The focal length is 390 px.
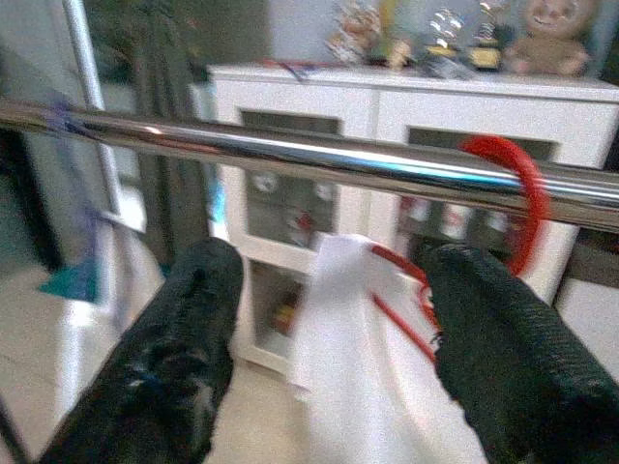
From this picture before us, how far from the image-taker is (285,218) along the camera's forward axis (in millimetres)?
909

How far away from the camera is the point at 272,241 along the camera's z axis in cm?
92.4

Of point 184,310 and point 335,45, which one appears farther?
point 335,45

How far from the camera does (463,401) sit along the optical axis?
0.266 feet

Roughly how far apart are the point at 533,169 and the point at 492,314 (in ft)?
0.29

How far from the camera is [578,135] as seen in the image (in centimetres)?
56.2

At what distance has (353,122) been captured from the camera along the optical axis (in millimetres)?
699

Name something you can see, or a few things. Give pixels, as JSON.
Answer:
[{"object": "red hanger", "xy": [531, 191]}]

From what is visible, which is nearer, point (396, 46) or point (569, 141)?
point (569, 141)

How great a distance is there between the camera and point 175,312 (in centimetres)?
6.8

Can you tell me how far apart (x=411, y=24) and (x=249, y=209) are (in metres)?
0.56

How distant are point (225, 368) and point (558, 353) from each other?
5.6 centimetres

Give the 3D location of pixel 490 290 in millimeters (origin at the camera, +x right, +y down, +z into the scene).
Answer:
(35, 12, 75)

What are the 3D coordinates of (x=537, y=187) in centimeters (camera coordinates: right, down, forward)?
(7.9, -1.4, 13.6)

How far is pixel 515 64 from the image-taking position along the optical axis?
0.80 m

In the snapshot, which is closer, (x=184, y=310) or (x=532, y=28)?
(x=184, y=310)

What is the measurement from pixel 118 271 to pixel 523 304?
1.111 feet

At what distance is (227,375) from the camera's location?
0.245 feet
